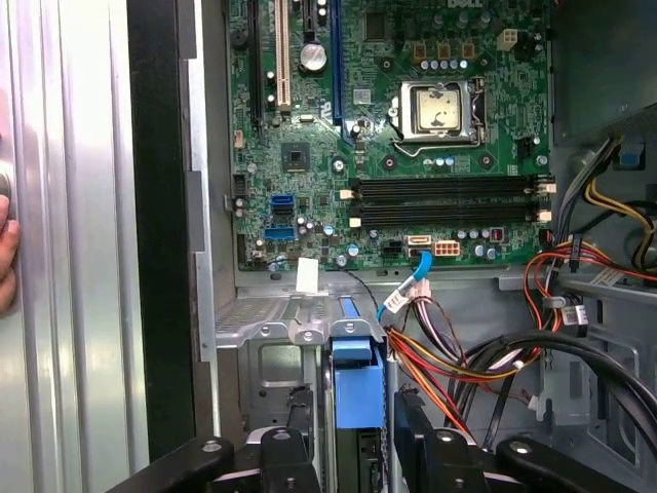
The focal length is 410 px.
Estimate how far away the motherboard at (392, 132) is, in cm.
32.1
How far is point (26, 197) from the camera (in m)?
0.33
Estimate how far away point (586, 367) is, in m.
0.28
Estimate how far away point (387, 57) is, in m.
0.31
